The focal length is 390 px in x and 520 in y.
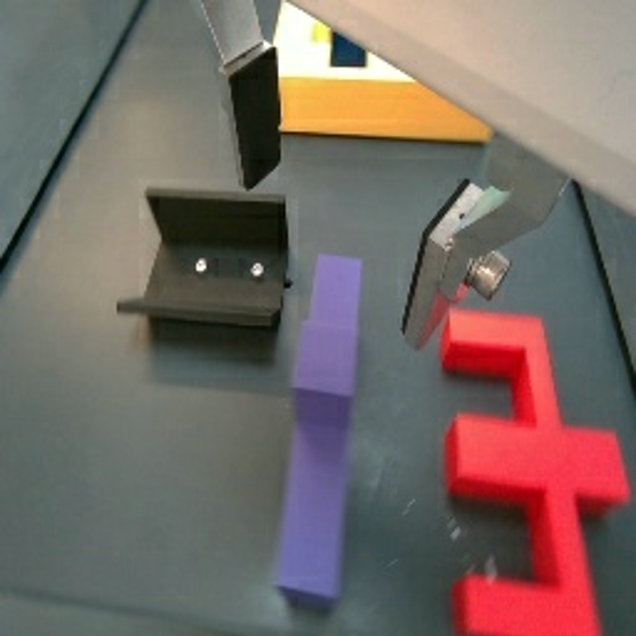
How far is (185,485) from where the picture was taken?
27.2 centimetres

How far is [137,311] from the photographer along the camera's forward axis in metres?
0.29

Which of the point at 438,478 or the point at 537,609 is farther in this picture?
the point at 438,478

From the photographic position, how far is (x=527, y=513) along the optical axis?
0.26 metres

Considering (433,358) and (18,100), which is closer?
(433,358)

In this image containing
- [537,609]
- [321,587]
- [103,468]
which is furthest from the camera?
[103,468]

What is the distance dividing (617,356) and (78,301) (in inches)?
17.80

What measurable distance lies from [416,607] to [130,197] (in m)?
0.37

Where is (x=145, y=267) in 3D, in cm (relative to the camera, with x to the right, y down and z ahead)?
(-15.3, -3.5, 35.8)

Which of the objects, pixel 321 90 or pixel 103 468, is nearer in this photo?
pixel 103 468

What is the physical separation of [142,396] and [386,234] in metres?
0.24

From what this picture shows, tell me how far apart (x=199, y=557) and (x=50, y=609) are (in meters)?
0.09

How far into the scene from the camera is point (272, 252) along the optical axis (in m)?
0.35

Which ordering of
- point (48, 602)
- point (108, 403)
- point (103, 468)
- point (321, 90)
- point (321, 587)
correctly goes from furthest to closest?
1. point (321, 90)
2. point (108, 403)
3. point (103, 468)
4. point (48, 602)
5. point (321, 587)

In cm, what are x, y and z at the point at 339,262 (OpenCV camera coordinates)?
(1.9, -2.8, 26.5)

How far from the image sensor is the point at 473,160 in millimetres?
401

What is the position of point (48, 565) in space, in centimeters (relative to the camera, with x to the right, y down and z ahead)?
(-17.3, 12.3, 25.3)

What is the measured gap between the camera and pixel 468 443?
0.25 metres

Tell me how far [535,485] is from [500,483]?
0.02 metres

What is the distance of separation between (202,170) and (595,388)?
0.39 meters

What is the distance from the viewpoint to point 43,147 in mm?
408

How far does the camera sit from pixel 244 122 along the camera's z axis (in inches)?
6.29

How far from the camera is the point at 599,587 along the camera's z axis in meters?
0.24
